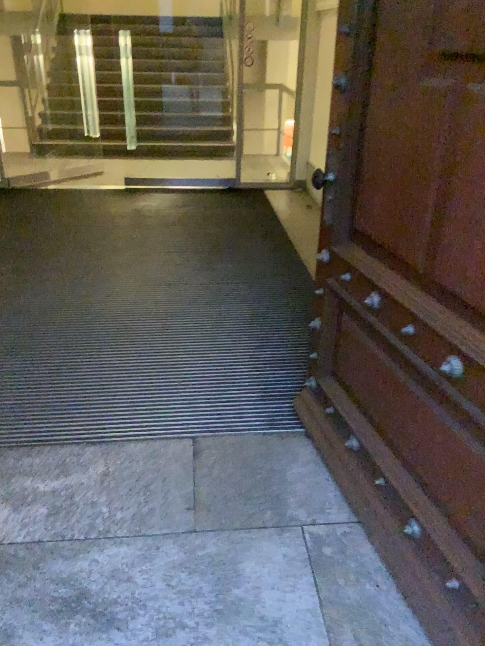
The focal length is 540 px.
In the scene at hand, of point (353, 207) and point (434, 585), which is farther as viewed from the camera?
point (353, 207)

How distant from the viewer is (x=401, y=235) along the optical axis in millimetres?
1564

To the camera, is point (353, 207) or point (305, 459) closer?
point (353, 207)

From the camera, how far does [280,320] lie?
10.5 feet

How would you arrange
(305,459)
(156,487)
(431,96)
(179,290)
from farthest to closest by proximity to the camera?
(179,290)
(305,459)
(156,487)
(431,96)

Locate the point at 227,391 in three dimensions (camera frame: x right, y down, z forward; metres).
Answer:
(-0.07, 0.36, 2.55)

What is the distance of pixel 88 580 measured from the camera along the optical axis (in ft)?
5.39

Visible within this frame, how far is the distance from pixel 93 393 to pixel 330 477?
1163 millimetres

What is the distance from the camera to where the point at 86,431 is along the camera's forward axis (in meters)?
2.26

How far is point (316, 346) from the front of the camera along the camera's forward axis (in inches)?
90.0

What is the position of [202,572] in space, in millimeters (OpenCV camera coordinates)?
(-123, 804, 1677)

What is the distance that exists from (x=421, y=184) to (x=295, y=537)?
47.1 inches

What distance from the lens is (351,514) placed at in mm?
1889

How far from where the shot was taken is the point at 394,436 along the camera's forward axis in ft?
5.71

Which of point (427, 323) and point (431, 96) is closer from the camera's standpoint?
point (431, 96)

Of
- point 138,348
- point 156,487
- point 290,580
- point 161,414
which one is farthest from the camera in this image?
point 138,348

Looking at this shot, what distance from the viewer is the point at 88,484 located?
6.54 feet

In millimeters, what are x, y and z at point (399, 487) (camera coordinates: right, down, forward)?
(497, 540, 1690)

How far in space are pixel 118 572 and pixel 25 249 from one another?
307 cm

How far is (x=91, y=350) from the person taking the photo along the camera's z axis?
2.86 metres

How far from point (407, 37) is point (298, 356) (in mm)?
1734

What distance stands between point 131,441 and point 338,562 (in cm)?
95

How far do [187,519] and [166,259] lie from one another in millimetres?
2457
